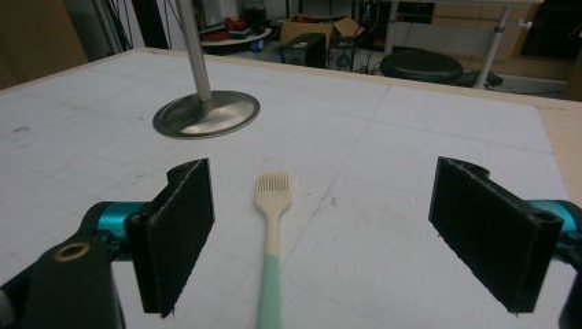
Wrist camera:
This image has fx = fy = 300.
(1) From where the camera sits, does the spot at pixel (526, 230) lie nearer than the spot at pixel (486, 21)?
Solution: yep
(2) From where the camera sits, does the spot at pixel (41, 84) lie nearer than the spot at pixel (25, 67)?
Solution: yep
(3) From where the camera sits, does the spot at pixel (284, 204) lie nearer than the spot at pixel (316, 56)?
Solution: yep
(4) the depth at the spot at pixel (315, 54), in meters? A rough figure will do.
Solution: 1.9 m
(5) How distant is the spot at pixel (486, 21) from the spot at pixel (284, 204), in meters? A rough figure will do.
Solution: 2.2 m
